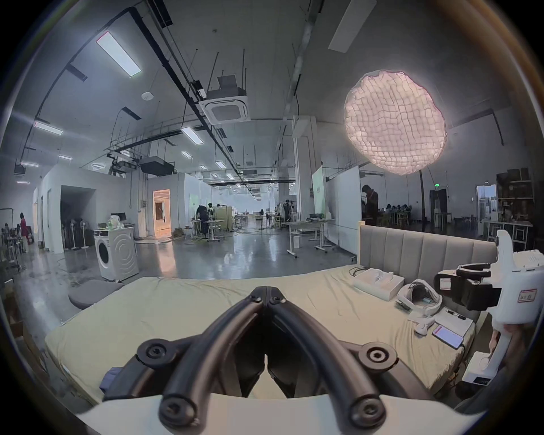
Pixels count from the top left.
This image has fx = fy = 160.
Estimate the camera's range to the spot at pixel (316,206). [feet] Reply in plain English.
The depth is 15.4 feet.
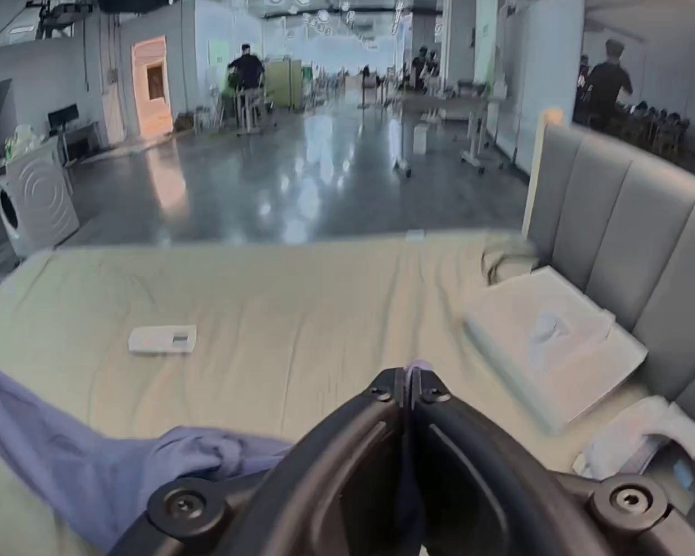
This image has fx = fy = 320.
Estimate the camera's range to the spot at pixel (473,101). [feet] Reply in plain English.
The depth is 8.3 feet.
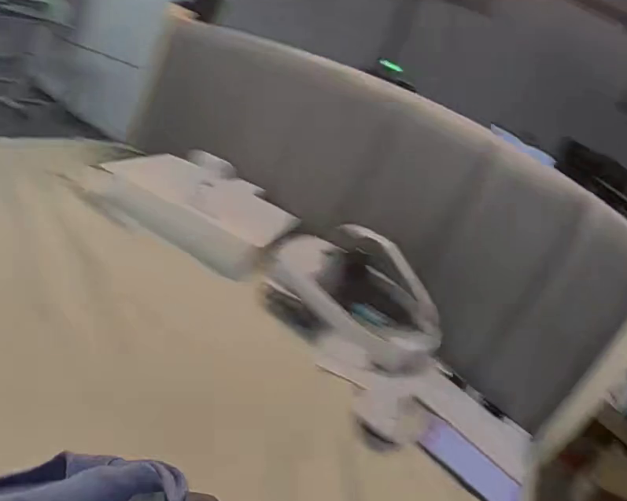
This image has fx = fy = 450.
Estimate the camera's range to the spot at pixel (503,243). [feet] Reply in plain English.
The depth is 2.2 feet.
